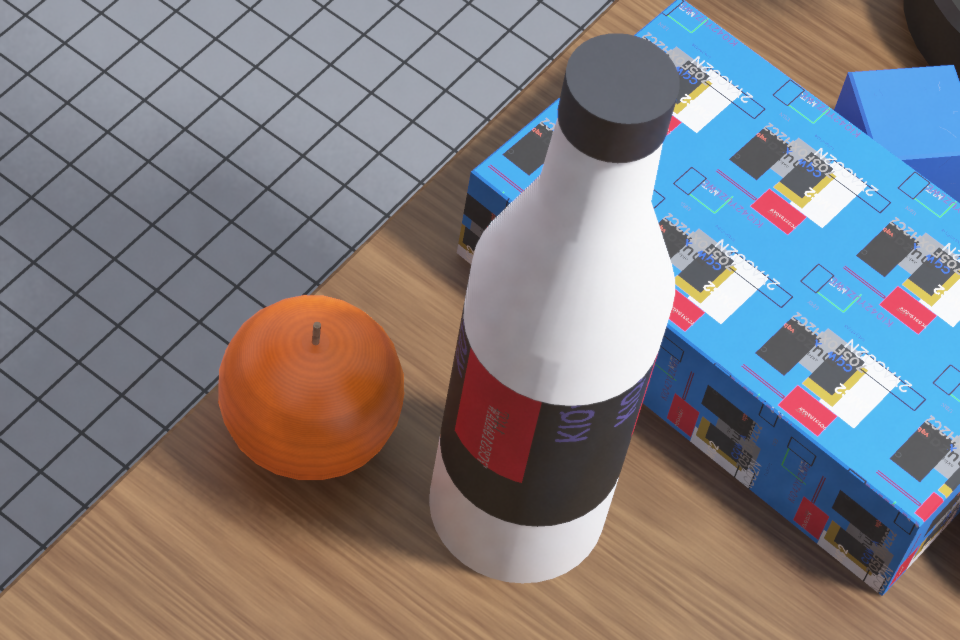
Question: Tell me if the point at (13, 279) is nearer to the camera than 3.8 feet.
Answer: no

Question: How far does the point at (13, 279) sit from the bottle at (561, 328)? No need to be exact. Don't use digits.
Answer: three feet

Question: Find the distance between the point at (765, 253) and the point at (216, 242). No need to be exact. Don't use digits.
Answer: three feet

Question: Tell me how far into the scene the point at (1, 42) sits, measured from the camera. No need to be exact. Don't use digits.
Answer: six feet

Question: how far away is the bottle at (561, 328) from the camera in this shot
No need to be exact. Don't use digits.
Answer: two feet

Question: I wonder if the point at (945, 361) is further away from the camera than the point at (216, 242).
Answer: no

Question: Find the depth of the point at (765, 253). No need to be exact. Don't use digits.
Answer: three feet

